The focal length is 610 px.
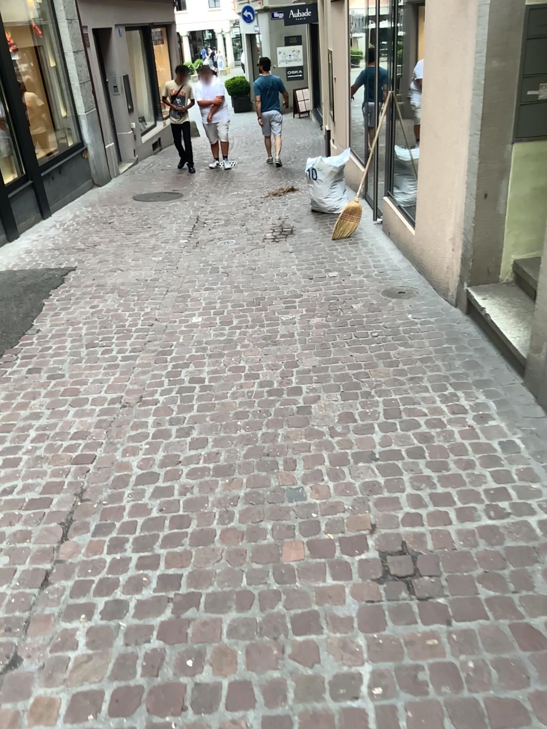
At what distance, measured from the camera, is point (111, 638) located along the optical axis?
1.90m

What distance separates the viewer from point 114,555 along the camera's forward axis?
7.33 ft

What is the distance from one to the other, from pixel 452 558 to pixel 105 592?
47.1 inches

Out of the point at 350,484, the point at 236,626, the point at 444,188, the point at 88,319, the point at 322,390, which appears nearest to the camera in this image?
the point at 236,626

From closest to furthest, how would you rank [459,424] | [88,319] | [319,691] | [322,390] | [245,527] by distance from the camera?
1. [319,691]
2. [245,527]
3. [459,424]
4. [322,390]
5. [88,319]

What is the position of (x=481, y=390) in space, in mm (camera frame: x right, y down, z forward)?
(1061, 170, 3068)

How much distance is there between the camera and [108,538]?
7.61 feet

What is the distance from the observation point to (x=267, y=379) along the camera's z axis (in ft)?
11.2

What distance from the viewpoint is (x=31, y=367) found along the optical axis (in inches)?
149

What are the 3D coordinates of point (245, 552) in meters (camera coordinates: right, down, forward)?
(-0.10, 0.71, 2.19)

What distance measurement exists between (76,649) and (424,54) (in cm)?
415

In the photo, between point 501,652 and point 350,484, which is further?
point 350,484

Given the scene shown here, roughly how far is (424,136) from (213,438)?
9.34ft

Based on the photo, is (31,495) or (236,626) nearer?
(236,626)

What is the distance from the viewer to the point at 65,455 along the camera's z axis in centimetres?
287

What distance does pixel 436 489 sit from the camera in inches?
94.5

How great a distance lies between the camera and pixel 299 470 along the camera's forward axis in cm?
261

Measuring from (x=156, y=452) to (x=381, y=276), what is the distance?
2.73m

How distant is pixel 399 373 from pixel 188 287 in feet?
7.32

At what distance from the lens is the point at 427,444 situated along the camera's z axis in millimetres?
2688

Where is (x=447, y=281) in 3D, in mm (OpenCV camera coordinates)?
(1197, -511, 4137)

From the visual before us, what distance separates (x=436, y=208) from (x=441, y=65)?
913 millimetres
